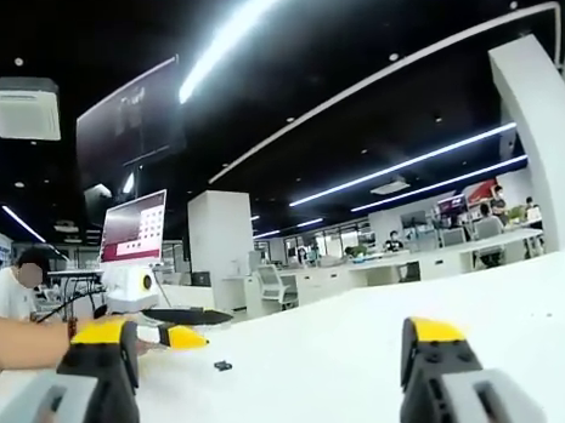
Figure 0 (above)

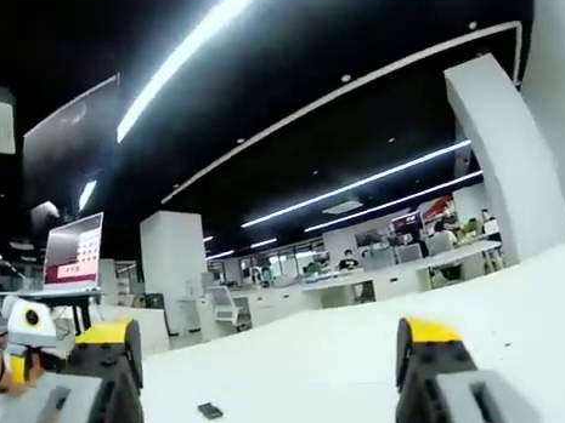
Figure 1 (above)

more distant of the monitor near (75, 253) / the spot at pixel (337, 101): the spot at pixel (337, 101)
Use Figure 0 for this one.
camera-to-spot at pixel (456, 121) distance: 3.47m
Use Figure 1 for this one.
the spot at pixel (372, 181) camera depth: 5.28m
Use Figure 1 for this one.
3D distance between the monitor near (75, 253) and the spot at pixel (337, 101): 3.11m
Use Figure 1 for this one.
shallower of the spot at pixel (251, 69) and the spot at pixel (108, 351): the spot at pixel (108, 351)
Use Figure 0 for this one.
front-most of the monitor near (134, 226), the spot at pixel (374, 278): the monitor near (134, 226)
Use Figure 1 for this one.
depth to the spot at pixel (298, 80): 2.50m
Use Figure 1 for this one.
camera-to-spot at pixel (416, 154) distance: 4.52m
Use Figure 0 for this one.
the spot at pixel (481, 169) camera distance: 4.86m
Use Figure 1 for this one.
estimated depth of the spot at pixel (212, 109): 2.69m
